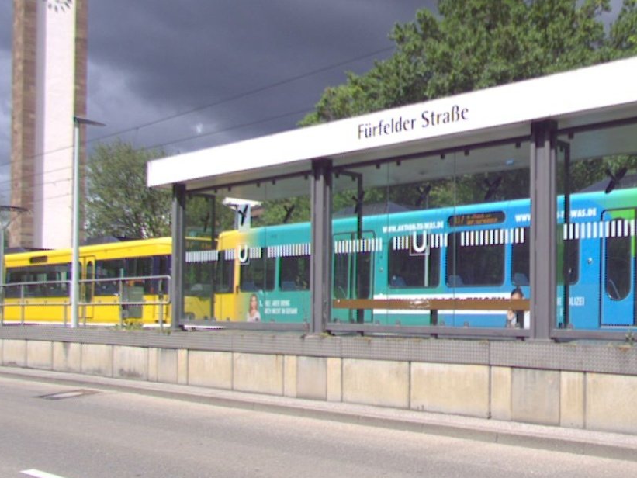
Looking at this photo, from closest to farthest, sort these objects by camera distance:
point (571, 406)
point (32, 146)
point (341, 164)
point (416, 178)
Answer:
point (571, 406) → point (341, 164) → point (416, 178) → point (32, 146)

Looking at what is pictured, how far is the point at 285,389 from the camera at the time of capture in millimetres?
10819

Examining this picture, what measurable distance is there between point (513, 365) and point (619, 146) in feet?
10.4

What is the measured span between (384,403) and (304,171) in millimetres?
3427

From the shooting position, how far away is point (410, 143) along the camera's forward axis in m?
9.52

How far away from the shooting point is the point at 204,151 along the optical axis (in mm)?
12497

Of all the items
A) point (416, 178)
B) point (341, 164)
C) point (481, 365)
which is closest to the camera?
point (481, 365)

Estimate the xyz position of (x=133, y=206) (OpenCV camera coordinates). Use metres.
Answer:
(-8.83, -1.47, 40.54)

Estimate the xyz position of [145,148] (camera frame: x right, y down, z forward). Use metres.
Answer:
(-8.93, -4.61, 44.18)

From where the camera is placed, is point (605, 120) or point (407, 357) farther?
point (407, 357)

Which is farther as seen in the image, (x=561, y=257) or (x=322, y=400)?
(x=322, y=400)

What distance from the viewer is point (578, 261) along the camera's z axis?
44.5 ft

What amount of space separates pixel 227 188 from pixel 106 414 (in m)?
3.69

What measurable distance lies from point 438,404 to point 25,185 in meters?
56.2

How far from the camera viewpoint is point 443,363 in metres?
8.74

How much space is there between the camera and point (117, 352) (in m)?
14.4

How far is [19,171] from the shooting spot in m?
60.9

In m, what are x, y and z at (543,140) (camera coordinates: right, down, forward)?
(2.38, -1.02, 8.01)

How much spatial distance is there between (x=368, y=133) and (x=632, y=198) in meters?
5.70

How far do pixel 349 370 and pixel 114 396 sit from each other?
4.46 metres

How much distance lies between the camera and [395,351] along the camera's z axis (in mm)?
9268

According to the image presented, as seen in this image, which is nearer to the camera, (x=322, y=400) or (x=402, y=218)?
(x=322, y=400)

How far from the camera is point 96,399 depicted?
1232 cm
